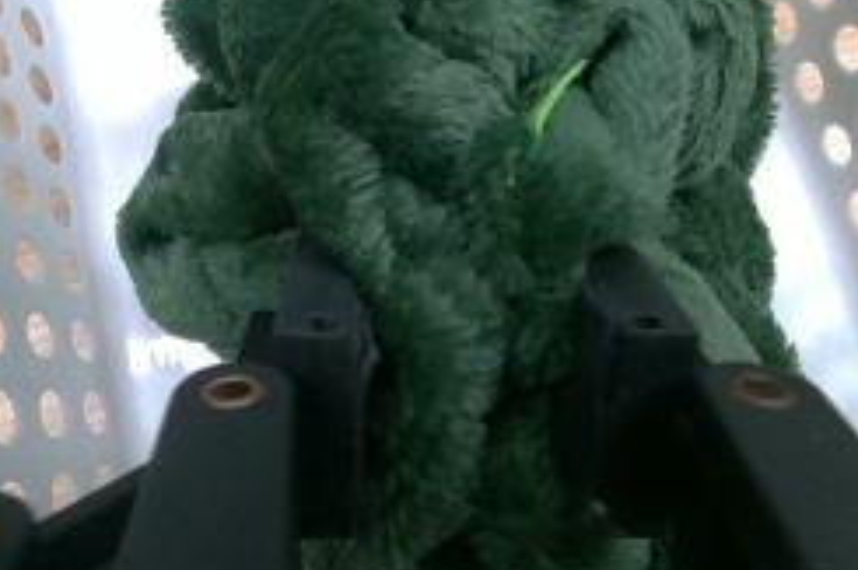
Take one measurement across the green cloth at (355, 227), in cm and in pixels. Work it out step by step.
Physical size ~ 10.6 cm
Edges: (120, 227), (765, 227)
Apparent size = 765 - 120 = 645 px
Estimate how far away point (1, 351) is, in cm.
12.4
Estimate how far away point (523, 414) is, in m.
0.085
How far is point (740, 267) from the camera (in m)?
0.122
